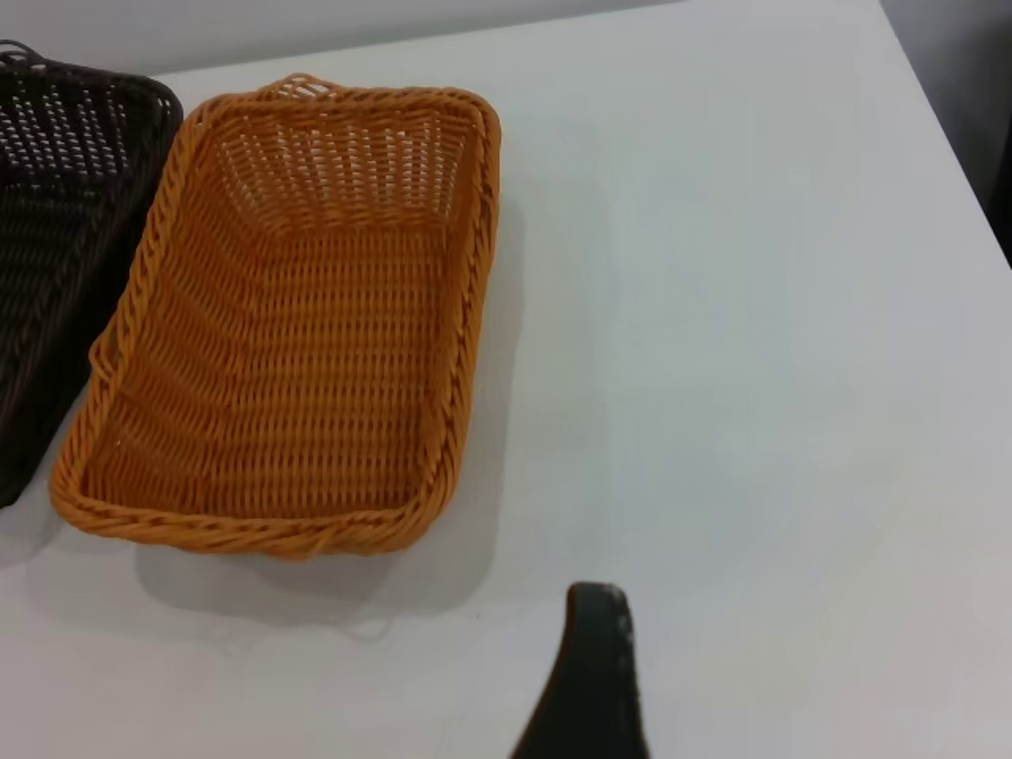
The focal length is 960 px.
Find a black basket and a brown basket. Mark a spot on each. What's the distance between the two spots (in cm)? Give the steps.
Black basket: at (64, 206), depth ≈ 67.2 cm
Brown basket: at (285, 366), depth ≈ 57.7 cm
Difference across the image ≈ 20.7 cm
Depth difference = 67.2 − 57.7 = 9.5 cm
Straight-line distance = √(difference across the image² + depth difference²) = √(20.7² + 9.5²) = 22.8 cm
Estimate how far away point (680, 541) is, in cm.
49.4
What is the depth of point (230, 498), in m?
0.529
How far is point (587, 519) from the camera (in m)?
0.506
